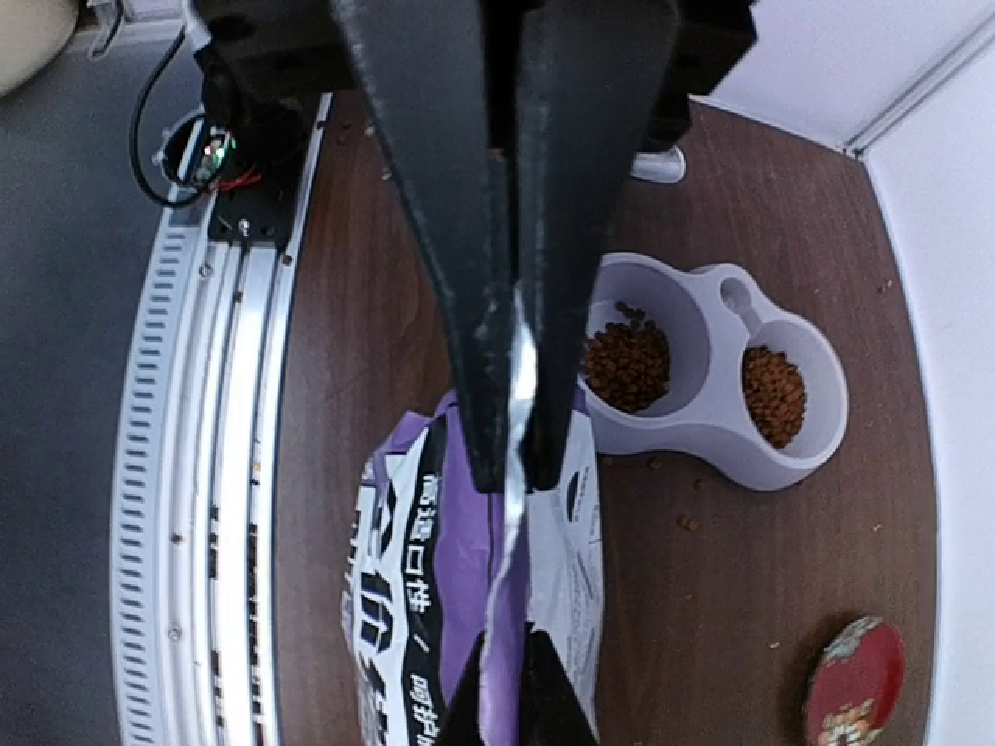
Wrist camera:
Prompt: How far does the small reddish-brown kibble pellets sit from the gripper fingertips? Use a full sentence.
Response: The small reddish-brown kibble pellets sit 0.330 metres from the gripper's fingertips.

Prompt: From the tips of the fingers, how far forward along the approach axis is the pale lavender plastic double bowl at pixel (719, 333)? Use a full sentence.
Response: The gripper's remaining advance to be level with the pale lavender plastic double bowl is 0.309 metres.

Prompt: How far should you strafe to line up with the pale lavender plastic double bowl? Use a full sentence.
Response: Taken left-right from the claw, the pale lavender plastic double bowl is located 0.166 metres to the right.

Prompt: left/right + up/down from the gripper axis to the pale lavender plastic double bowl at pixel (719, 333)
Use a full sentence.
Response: The alignment correction needed for the pale lavender plastic double bowl at pixel (719, 333) in the gripper frame is 0.166 metres to the right and 0.044 metres down.

